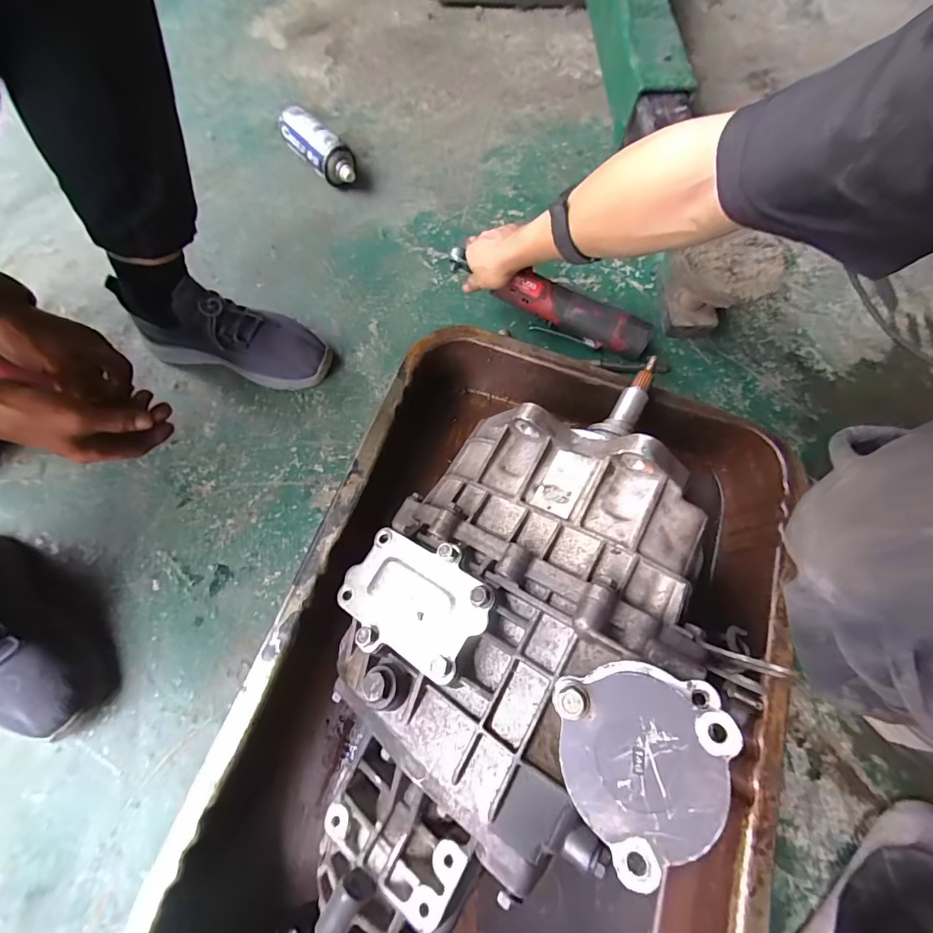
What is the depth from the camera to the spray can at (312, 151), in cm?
69.5
